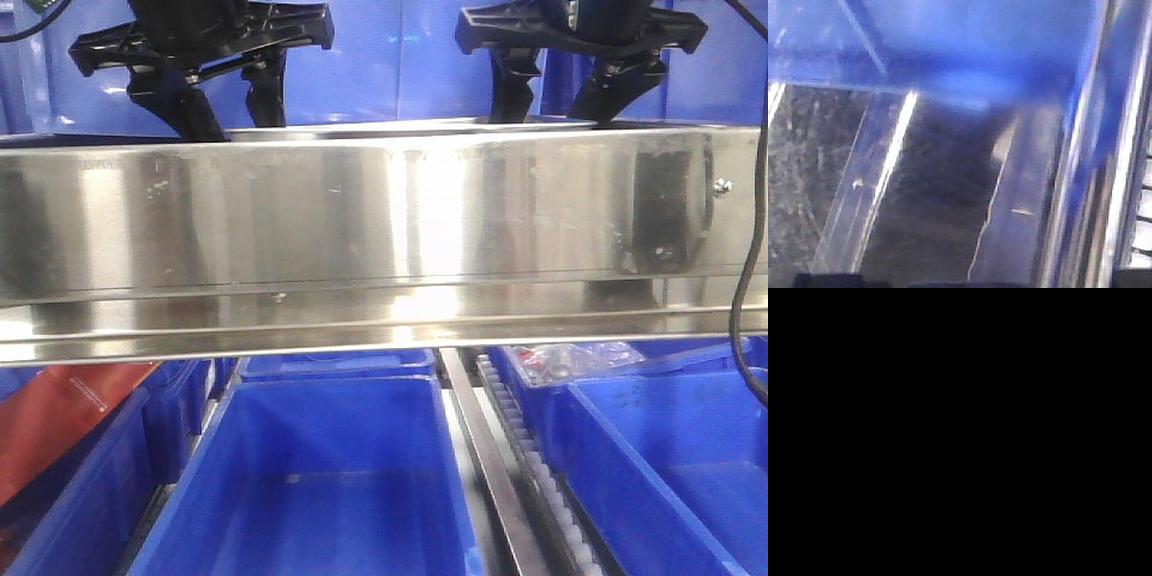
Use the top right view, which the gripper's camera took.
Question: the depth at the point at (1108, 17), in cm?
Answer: 14.5 cm

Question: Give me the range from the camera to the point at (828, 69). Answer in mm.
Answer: 241 mm

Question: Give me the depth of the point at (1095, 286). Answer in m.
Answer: 0.110 m

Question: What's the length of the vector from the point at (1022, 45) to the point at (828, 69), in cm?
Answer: 8.3 cm

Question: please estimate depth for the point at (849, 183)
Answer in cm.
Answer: 23.0 cm

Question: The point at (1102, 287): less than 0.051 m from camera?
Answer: nope

